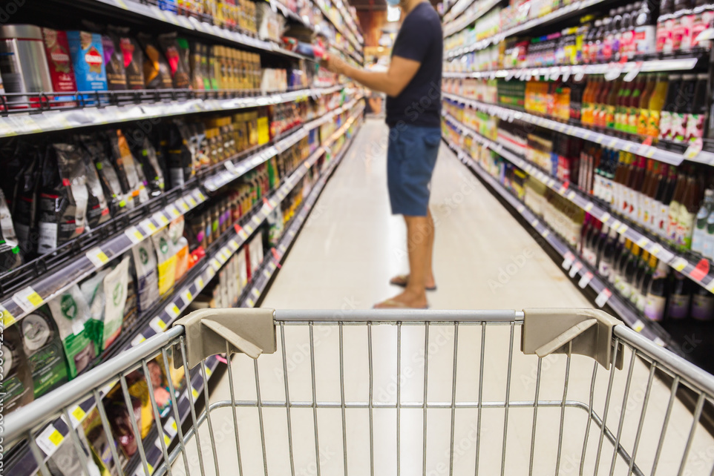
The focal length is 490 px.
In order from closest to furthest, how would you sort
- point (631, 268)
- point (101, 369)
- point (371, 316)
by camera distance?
point (101, 369), point (371, 316), point (631, 268)

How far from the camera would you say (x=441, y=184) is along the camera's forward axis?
6.38m

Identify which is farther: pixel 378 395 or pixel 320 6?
pixel 320 6

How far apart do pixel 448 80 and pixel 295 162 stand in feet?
20.9

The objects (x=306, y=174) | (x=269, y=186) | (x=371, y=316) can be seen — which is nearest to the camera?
(x=371, y=316)

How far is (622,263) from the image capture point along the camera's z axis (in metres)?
2.79

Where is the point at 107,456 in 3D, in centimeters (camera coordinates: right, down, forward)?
(-75, 66, 145)

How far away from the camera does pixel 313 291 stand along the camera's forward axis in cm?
316

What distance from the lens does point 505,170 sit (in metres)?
5.43

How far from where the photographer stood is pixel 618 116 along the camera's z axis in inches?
109

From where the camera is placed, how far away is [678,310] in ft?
7.77

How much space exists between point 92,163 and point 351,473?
1.31m

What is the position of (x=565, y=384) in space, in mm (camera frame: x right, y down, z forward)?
(395, 278, 927)

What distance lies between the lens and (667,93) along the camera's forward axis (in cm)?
236

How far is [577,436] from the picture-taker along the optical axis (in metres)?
1.80

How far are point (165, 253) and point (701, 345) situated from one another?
7.51ft

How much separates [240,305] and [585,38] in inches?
106

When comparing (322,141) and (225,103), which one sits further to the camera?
(322,141)

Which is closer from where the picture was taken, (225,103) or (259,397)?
(259,397)

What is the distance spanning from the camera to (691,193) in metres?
2.17

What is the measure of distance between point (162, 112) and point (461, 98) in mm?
6704

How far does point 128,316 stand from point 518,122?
453cm

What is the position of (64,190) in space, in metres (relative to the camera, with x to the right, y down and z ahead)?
(-0.78, -0.13, 1.31)
